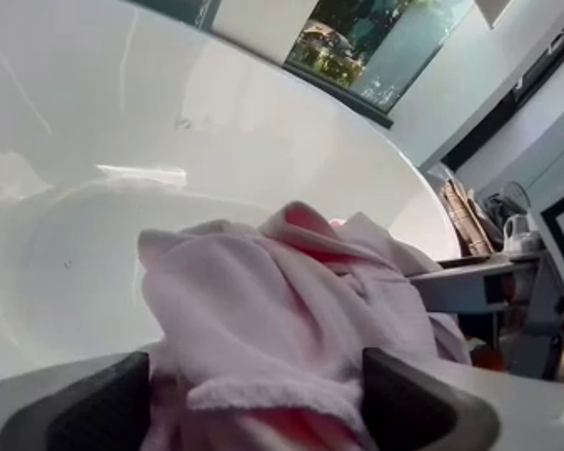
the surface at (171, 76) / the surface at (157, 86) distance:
36 millimetres.
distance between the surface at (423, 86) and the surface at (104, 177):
1373 millimetres.
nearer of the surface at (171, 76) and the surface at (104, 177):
The surface at (171, 76).
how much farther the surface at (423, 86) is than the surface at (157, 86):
606 millimetres.
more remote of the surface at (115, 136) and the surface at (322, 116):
The surface at (322, 116).
